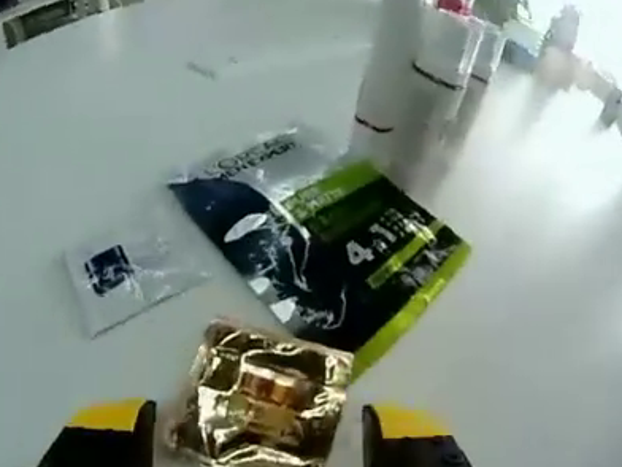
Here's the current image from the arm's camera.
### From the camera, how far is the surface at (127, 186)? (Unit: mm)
188 mm

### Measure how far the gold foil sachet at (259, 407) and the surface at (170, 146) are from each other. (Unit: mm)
185 mm

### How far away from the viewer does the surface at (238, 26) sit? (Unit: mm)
454 mm

